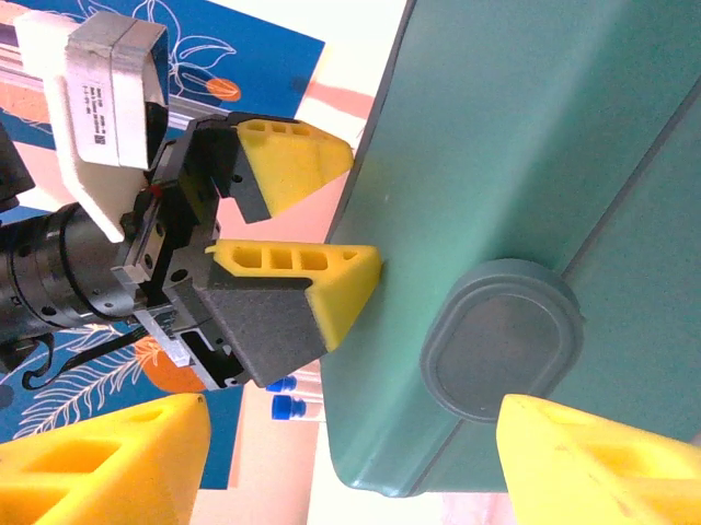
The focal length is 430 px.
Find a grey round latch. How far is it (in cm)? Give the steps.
Location: (505, 336)
Edges: (441, 307), (563, 375)
Span in the image = √((563 − 441)² + (375 − 307)²) = 140 px
True span ≈ 4.1 cm
Depth = focal length × true span / span in the image = 430 × 4.1 / 140 = 12.6 cm
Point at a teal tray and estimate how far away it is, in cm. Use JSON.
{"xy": [537, 139], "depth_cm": 10.2}
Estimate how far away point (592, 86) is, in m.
0.09
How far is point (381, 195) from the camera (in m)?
0.19
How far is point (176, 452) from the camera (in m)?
0.08
